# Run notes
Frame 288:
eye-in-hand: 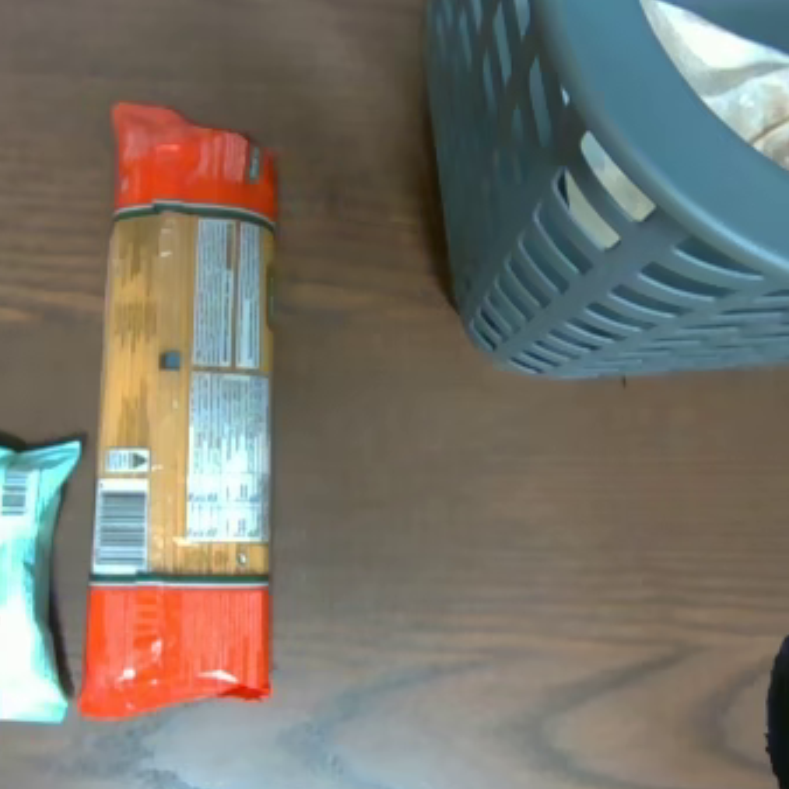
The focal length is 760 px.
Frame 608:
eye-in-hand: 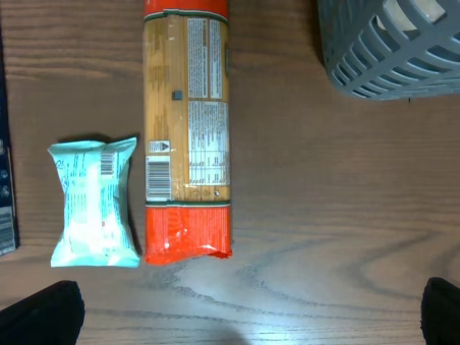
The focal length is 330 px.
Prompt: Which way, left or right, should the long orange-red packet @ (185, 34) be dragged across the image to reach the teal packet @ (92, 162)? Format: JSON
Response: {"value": "left"}

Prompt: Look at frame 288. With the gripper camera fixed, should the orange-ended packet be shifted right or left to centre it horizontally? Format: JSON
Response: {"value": "right"}

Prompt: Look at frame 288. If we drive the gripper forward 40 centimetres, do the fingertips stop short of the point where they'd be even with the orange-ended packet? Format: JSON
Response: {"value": false}

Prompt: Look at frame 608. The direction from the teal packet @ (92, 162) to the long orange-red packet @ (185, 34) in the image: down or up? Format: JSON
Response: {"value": "up"}

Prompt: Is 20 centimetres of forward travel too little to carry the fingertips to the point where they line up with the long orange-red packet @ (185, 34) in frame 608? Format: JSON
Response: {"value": true}

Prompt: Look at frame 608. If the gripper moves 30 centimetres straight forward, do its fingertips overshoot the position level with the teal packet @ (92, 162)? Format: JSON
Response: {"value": true}

